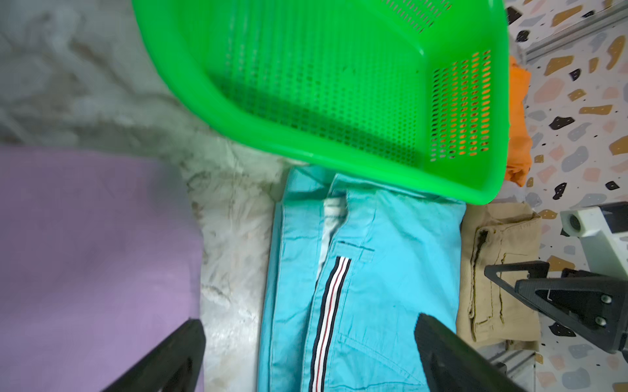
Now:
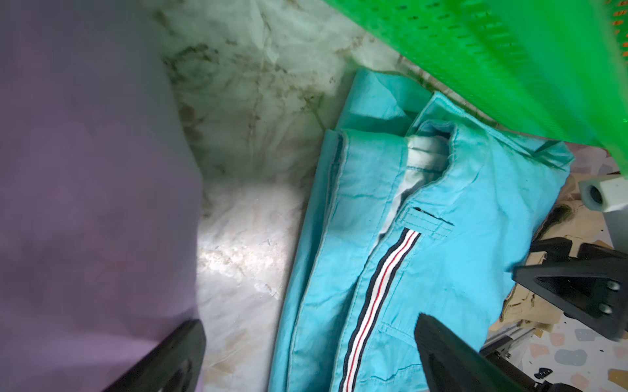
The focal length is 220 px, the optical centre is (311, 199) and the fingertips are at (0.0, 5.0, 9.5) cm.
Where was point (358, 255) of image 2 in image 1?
[307, 278]
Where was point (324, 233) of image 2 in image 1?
[280, 264]
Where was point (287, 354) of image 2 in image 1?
[268, 367]
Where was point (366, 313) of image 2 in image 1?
[323, 324]
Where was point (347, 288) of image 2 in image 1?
[306, 306]
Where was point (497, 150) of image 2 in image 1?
[392, 198]
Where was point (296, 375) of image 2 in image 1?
[276, 384]
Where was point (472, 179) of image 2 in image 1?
[371, 218]
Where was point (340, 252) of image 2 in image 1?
[293, 277]
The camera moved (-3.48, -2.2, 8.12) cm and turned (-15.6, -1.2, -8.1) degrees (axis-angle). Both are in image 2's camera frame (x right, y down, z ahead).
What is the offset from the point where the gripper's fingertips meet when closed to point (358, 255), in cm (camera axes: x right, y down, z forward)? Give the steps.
Match in image 1: (307, 278)
Lens distortion: small
Corrected for the turn = (307, 278) rotated by (15.6, 1.2, 8.1) degrees = (305, 214)
Disparity in x = 305 - 358 = -53 px
Pixels from centre = 305 - 311 = -6 px
Depth = (focal length × move right - pixels from centre × move ahead) / disparity = (220 × (-3.48) - (-6) × 8.12) / (-53) = (-765.6 - (-48.72)) / (-53) = -716.88 / (-53) = 13.5 cm
Right of the camera ≈ 2.9 cm
Down from the camera ≈ 3.2 cm
From the fingertips = (right, down, depth) - fingertips = (2.9, 3.2, 13.5) - (0.0, 5.0, 9.5) = (2.9, -1.8, 4.0) cm
Is that point where the fingertips would close? no
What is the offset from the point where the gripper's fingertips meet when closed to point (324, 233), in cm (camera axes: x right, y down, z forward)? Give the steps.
Match in image 1: (280, 264)
Lens distortion: small
Corrected for the turn = (280, 264) rotated by (15.6, 1.2, 8.1) degrees = (281, 198)
Disparity in x = 281 - 324 = -43 px
Pixels from centre = 281 - 311 = -30 px
Depth = (focal length × move right - pixels from centre × move ahead) / disparity = (220 × (-3.48) - (-30) × 8.12) / (-43) = (-765.6 - (-243.6)) / (-43) = -522 / (-43) = 12.1 cm
Right of the camera ≈ 0.8 cm
Down from the camera ≈ 1.7 cm
From the fingertips = (right, down, depth) - fingertips = (0.8, 1.7, 12.1) - (0.0, 5.0, 9.5) = (0.8, -3.3, 2.6) cm
Is that point where the fingertips would close? no
